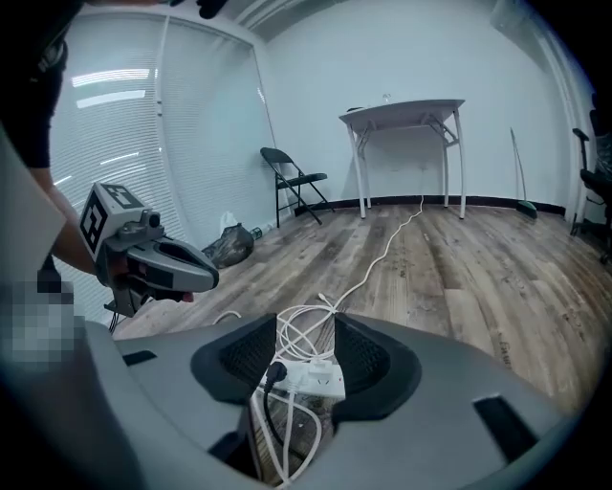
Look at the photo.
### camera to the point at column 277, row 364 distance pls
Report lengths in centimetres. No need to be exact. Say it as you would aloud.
Twenty-two centimetres.

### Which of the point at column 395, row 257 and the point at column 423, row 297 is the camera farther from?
The point at column 395, row 257.

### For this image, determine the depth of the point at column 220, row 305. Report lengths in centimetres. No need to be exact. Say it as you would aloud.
Forty-nine centimetres.

